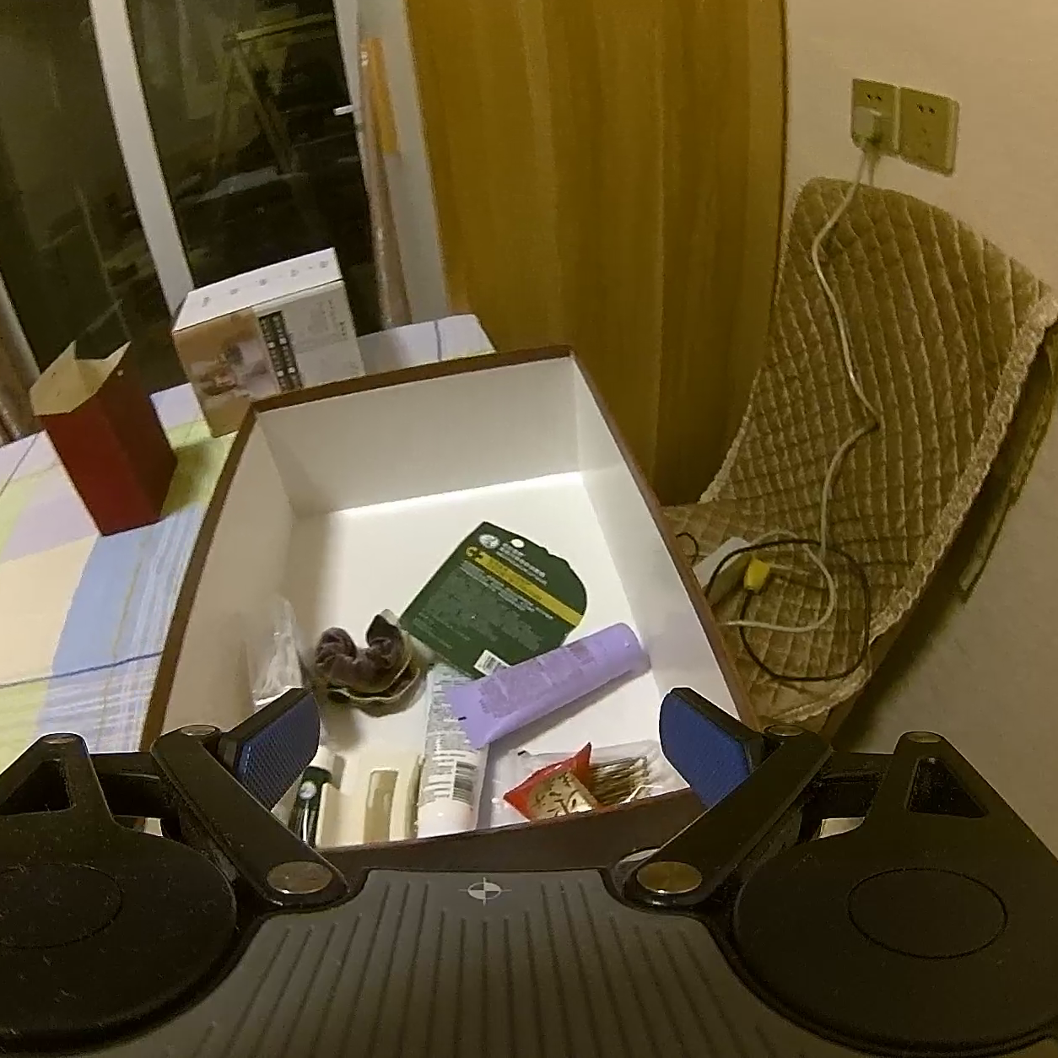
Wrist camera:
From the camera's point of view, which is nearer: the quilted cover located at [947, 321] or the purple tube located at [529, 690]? purple tube
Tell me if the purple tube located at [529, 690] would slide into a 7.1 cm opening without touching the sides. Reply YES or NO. YES.
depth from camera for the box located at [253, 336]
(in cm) 57.7
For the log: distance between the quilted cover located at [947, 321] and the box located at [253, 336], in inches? 27.6
